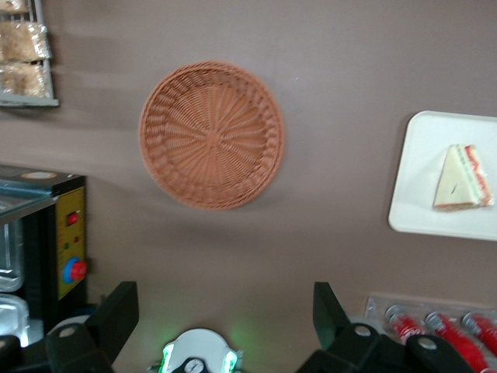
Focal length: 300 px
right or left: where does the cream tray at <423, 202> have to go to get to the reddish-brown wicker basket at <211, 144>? left
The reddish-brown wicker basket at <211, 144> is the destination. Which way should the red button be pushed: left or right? right
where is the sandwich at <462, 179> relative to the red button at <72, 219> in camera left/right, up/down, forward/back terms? right 80.3 cm, up 8.5 cm, back 4.7 cm
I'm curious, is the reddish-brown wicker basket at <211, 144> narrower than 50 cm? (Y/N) Y
